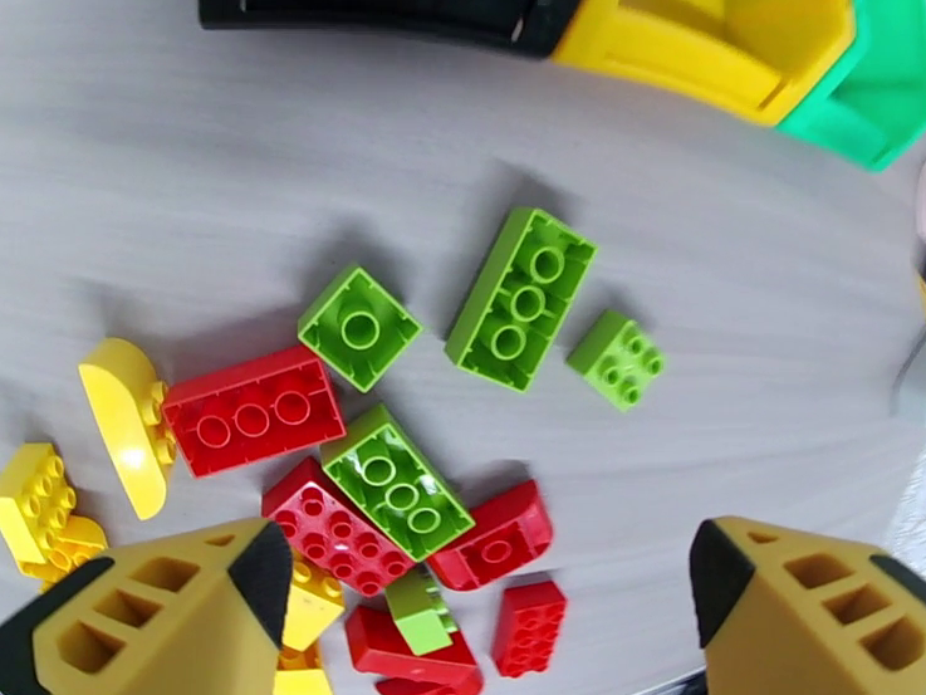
- What's the z-distance of the yellow plastic bin near x=745, y=39 from the camera?
- 20.3 cm
- from the fingertips, is the long green brick near x=375, y=464 under 20 cm away
- yep
- Please say if the yellow plastic bin near x=745, y=39 is on the left or right of the tool.
- right
